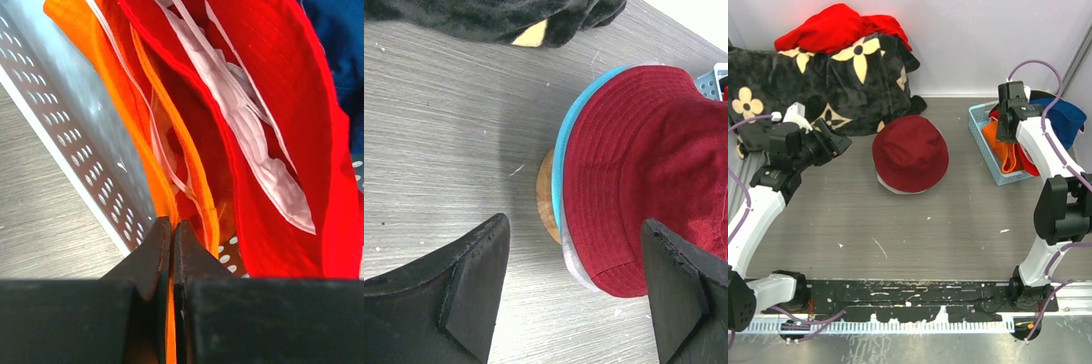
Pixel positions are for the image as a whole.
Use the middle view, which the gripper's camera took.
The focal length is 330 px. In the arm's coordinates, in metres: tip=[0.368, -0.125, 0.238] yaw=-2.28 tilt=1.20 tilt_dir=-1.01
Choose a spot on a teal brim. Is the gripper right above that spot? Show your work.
Teal brim: at (563, 155)
Spot straight below the gripper: (437, 241)
Gap right in the picture ≈ 0.067 m
Gap up in the picture ≈ 0.071 m
Picture right, in the arm's axes = (cos(yaw), sin(yaw)) = (cos(-2.28), sin(-2.28)) = (-0.651, -0.759)
Picture up, in the arm's axes = (-sin(yaw), cos(yaw)) = (0.759, -0.651)
Move = gap right * picture right + gap up * picture up = 0.067 * (-0.651, -0.759) + 0.071 * (0.759, -0.651) = (0.010, -0.097) m
Goal = tip + move = (0.368, -0.125) + (0.010, -0.097) = (0.378, -0.222) m
Length of the move = sqrt(0.010^2 + (-0.097)^2) = 0.098 m
Lined up (within 0.02 m)? 0.098 >= 0.02, so no
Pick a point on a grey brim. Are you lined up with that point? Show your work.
Grey brim: at (578, 270)
Spot straight below the gripper: (437, 241)
Gap right in the picture ≈ 0.102 m
Gap up in the picture ≈ -0.027 m
Picture right, in the arm's axes = (cos(yaw), sin(yaw)) = (cos(-2.28), sin(-2.28)) = (-0.651, -0.759)
Picture up, in the arm's axes = (-sin(yaw), cos(yaw)) = (0.759, -0.651)
Move = gap right * picture right + gap up * picture up = 0.102 * (-0.651, -0.759) + (-0.027) * (0.759, -0.651) = (-0.087, -0.060) m
Goal = tip + move = (0.368, -0.125) + (-0.087, -0.060) = (0.281, -0.185) m
Length of the move = sqrt((-0.087)^2 + (-0.060)^2) = 0.106 m
Lined up (within 0.02 m)? 0.106 >= 0.02, so no
